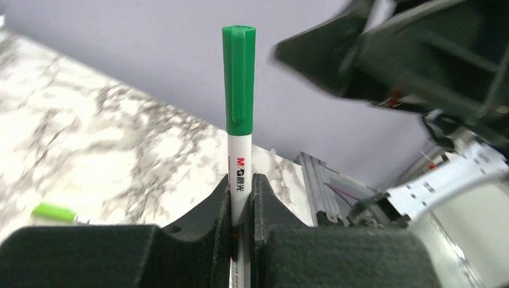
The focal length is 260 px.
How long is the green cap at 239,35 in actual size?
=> 4.0 centimeters
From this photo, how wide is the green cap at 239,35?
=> 1.1 centimeters
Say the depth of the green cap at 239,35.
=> 9.1 centimeters
